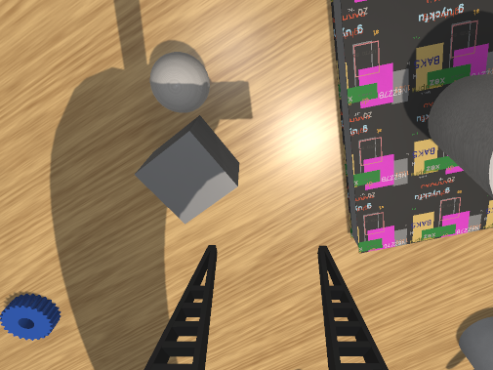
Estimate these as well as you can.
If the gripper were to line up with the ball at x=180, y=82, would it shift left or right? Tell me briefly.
Confirmed: left.
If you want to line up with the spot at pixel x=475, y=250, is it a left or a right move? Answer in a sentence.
I'm going with right.
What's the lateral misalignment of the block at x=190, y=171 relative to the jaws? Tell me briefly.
Approximately 54 mm to the left.
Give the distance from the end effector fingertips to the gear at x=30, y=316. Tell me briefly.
About 309 mm.
